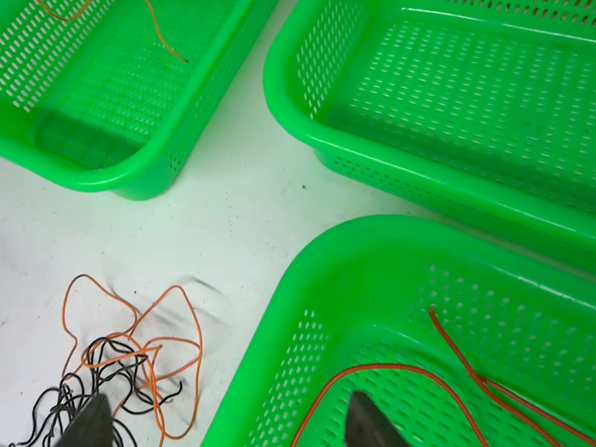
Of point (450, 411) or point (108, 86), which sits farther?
point (108, 86)

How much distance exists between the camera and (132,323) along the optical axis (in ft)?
1.028

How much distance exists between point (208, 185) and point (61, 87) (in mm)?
231

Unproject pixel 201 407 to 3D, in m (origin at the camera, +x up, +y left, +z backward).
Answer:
(-0.126, 0.073, -0.290)

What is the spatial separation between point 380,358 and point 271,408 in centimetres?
10.2

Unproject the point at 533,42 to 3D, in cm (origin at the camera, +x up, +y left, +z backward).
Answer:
(15.6, -20.7, -39.1)

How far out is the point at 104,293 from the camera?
324mm

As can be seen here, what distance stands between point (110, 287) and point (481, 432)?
0.935ft

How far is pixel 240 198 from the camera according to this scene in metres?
0.352

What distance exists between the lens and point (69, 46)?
0.409 meters

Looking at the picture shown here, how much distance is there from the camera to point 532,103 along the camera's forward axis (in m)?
0.369

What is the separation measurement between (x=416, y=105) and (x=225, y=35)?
0.604ft

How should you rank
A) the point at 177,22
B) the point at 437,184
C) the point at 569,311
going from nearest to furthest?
the point at 569,311, the point at 437,184, the point at 177,22

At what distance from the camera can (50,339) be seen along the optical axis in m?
0.310

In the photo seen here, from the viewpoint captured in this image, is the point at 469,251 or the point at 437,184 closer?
the point at 469,251

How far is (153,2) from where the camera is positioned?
456 mm

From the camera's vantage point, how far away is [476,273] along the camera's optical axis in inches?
8.94

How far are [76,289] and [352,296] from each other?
239 mm

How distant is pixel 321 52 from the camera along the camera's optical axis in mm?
333

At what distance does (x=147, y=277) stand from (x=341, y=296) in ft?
0.563

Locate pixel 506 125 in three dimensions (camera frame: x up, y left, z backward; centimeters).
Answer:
(7.9, -16.8, -36.2)

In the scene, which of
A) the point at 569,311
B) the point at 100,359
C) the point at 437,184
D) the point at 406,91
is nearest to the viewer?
the point at 569,311

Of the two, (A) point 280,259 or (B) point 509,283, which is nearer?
(B) point 509,283
